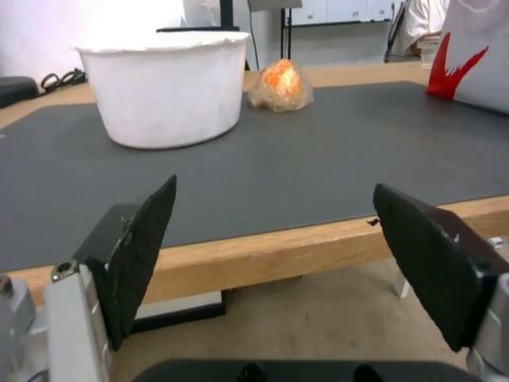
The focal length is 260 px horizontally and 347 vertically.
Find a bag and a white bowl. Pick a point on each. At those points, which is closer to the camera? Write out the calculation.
Bag: at (471, 64), depth ≈ 41.3 cm
White bowl: at (167, 88), depth ≈ 28.8 cm
Depths: 28.8 < 41.3
Closer to the camera: white bowl
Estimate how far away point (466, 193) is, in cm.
24.7
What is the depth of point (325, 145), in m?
0.333
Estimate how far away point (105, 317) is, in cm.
8.1
